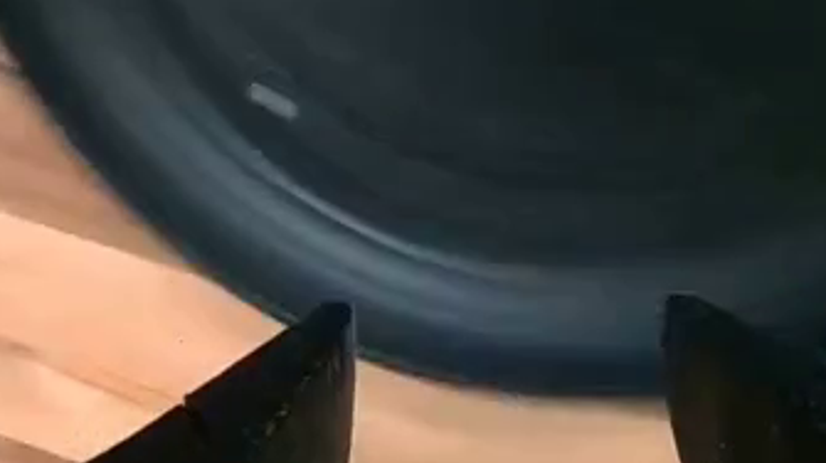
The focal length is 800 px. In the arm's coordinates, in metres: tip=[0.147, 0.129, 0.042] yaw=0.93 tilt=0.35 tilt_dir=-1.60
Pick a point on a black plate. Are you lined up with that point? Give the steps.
Black plate: at (617, 25)
Going straight down, the gripper lands at: (564, 172)
Error right in the picture: about 0.006 m
Error up in the picture: about 0.027 m
Picture right, in the arm's axes = (cos(yaw), sin(yaw)) = (cos(0.93), sin(0.93)) = (0.598, 0.802)
Picture up, in the arm's axes = (-sin(yaw), cos(yaw)) = (-0.802, 0.598)
Move = error right * picture right + error up * picture up = 0.006 * (0.598, 0.802) + 0.027 * (-0.802, 0.598) = (-0.018, 0.021) m
New position = tip + move = (0.147, 0.129) + (-0.018, 0.021) = (0.129, 0.150) m
Length of the move = sqrt((-0.018)^2 + 0.021^2) = 0.028 m
Lined up (within 0.02 m)? 0.028 >= 0.02, so no
